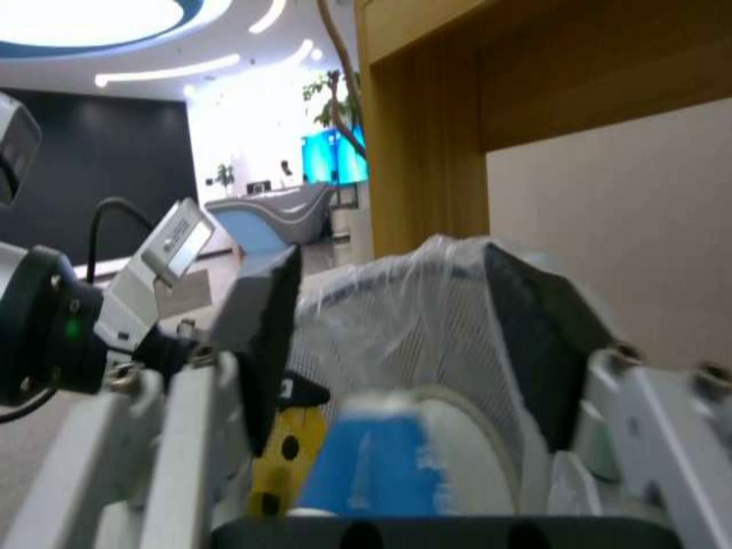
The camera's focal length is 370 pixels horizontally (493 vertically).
### Does pixel (502, 204) lie farther from the camera than pixel (438, 197)?
Yes

### Where along the depth axis is pixel (700, 69), counting from the camera? Round it. Tell me briefly.
Somewhere near 61 centimeters.

### Let me know the depth of pixel (596, 277). Round it. Tell me briefly.
About 98 centimeters from the camera.

### Determine the additional camera distance of pixel (500, 181) over pixel (451, 154). Round it. Answer in a sentence.
Pixel (500, 181) is 34 centimeters farther back.

